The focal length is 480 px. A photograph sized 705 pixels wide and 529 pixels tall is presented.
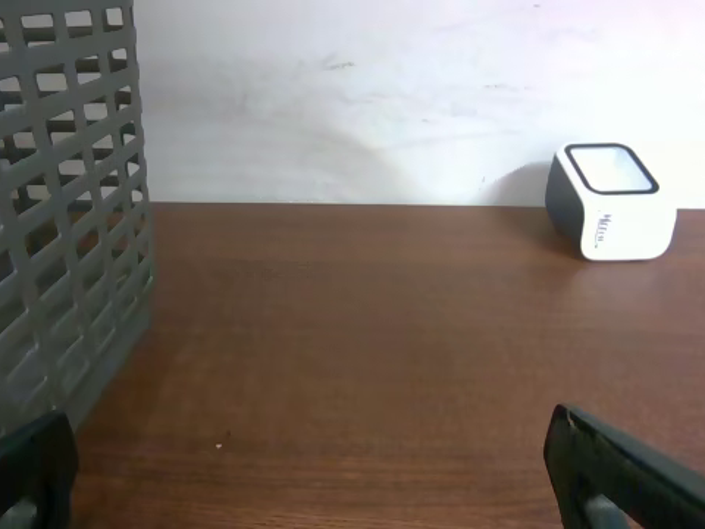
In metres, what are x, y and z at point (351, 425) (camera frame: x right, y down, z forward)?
(-0.001, 0.104, 0.310)

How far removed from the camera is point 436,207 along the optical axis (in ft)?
2.042

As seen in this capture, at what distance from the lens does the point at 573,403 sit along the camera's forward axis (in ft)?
1.090

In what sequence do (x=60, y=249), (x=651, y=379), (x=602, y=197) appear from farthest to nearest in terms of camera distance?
(x=602, y=197), (x=651, y=379), (x=60, y=249)

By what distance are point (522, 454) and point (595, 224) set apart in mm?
278

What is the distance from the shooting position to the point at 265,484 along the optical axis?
27.0cm

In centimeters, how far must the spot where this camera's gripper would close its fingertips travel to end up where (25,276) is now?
18.5

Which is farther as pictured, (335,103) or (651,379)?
(335,103)

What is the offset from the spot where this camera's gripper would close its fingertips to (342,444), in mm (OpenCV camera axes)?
(2, 78, 201)

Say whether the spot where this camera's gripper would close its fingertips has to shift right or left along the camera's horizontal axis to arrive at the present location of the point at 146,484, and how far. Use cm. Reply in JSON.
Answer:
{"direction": "left", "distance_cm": 11.1}

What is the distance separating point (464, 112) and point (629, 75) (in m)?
0.178

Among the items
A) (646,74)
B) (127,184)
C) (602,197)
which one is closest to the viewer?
(127,184)

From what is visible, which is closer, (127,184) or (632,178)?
(127,184)

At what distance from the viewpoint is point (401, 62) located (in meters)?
0.546

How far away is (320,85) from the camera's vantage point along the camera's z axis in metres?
0.561

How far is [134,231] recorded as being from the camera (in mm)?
335

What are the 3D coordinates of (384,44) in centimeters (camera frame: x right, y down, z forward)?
(3.4, -24.6, 53.7)

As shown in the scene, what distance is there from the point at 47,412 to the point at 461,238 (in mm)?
428

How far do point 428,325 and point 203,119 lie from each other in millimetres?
385

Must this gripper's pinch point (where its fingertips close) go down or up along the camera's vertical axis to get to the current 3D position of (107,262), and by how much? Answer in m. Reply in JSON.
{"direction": "up", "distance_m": 0.035}

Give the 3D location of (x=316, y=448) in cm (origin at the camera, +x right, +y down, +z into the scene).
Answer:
(-2.3, 11.4, 29.3)

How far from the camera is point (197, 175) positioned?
62.0 centimetres

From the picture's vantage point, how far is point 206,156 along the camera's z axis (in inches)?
23.89

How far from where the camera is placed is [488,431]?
310 mm

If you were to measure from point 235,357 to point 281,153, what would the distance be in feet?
1.052

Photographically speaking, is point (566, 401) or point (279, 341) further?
point (279, 341)
